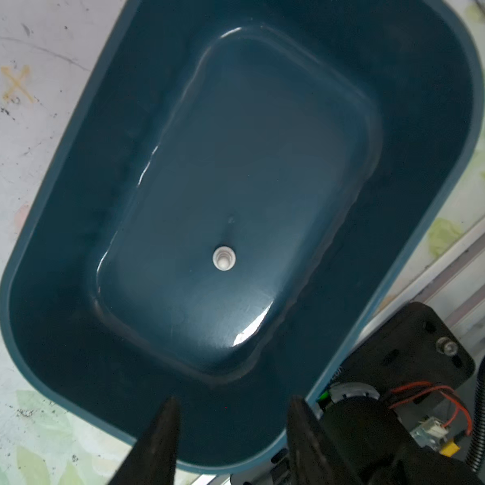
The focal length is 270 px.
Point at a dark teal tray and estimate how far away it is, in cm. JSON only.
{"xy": [53, 235], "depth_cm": 14.8}
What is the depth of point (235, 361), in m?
0.206
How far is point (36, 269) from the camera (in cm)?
14.7
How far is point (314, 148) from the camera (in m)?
0.184
